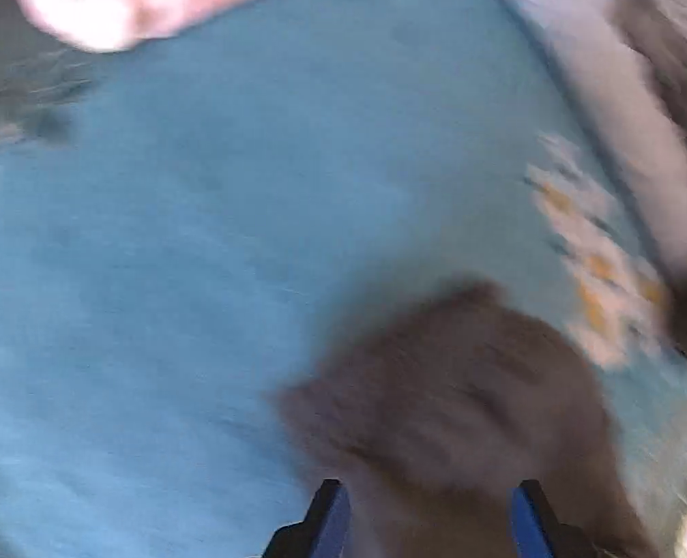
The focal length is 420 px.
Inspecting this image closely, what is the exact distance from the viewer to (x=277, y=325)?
0.188 m

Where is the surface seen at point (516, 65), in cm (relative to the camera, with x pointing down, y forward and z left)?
(-17.7, 28.3, -12.4)

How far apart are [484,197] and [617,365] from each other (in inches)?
7.75

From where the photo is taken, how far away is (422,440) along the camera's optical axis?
18.2 centimetres

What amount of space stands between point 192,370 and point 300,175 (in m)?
0.103

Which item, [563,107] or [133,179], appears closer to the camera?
[133,179]

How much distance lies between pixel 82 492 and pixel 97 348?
0.059 m

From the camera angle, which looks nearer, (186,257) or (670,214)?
(186,257)

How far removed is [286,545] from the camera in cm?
7.6

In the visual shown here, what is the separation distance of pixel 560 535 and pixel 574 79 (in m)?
0.324

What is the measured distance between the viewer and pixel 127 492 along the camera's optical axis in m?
0.143

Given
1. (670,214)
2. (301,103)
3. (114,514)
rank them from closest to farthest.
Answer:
(114,514) → (301,103) → (670,214)

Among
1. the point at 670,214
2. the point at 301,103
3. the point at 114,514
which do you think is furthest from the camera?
the point at 670,214

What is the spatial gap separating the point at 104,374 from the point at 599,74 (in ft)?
1.194

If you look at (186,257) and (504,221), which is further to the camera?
(504,221)

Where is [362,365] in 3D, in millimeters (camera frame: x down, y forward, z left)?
(41, 197, -9)

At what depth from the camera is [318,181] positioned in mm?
207

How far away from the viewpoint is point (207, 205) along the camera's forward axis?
17.9cm

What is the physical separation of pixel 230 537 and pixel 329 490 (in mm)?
97

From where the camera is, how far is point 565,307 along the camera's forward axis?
0.927 ft

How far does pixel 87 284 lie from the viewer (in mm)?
149

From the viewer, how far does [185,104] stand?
0.179m

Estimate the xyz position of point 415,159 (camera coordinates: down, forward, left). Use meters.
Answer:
(-0.070, 0.235, -0.039)
